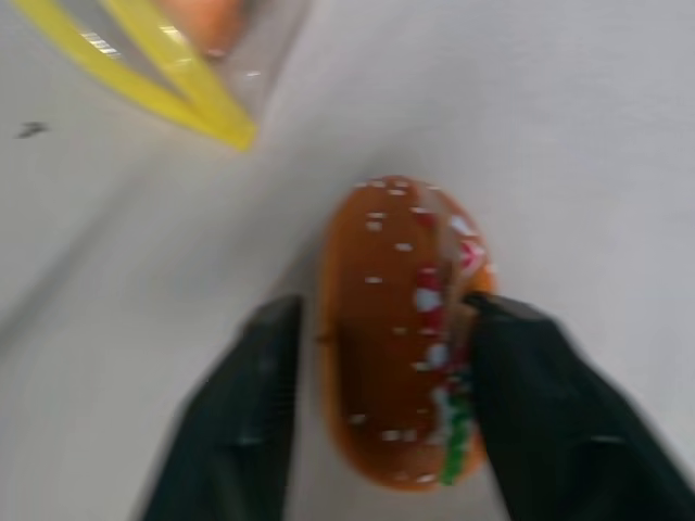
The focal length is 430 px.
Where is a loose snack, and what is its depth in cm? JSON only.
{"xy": [400, 326], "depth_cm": 9.0}
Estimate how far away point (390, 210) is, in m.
0.102
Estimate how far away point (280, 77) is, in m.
0.159
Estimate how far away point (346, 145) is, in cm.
15.0
